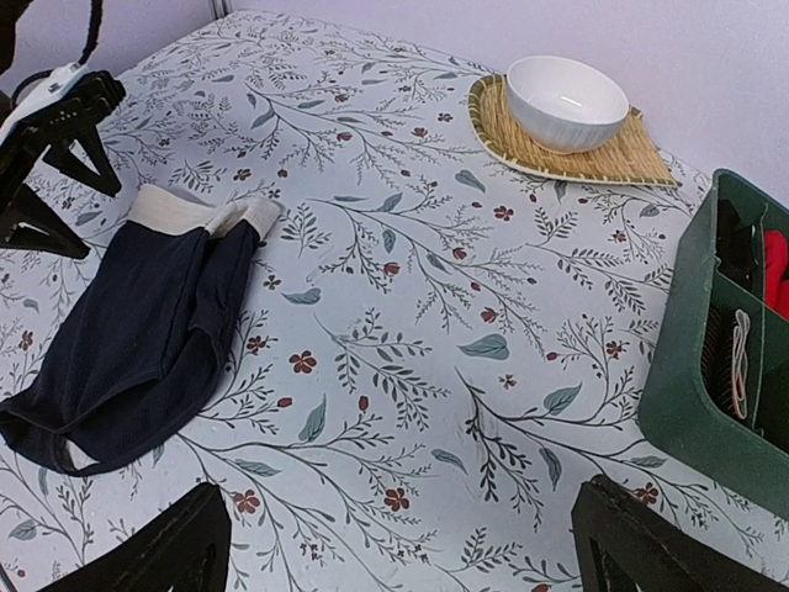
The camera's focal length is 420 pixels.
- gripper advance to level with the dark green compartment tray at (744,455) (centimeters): 5.1
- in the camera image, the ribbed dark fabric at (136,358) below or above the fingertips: above
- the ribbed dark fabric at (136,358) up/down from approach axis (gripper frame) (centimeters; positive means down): 5.5
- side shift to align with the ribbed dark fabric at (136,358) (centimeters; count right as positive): -17.4
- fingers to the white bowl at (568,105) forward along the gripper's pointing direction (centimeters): 35.1
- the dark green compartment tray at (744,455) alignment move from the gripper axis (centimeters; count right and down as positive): (19.7, 6.9)
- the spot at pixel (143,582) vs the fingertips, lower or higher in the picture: lower
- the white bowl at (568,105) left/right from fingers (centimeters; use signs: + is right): 17.4
